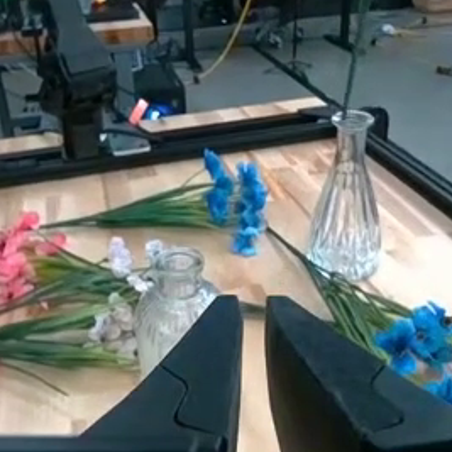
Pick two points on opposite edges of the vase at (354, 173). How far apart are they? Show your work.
True size ≈ 13.0 cm
Edges: (340, 273), (363, 112)
Apparent size = √((363 - 340)² + (273 - 112)²) = 163 px
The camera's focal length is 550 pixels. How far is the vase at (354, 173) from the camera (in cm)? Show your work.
Distance from the camera = focal length · true size / apparent size = 550 · 13.0 / 163 = 43.9 cm
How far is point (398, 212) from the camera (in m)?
0.548
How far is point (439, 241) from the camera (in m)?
0.505
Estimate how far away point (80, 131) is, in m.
0.599
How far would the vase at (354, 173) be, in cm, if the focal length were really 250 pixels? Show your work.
Distance from the camera = focal length · true size / apparent size = 250 · 13.0 / 163 = 19.9 cm
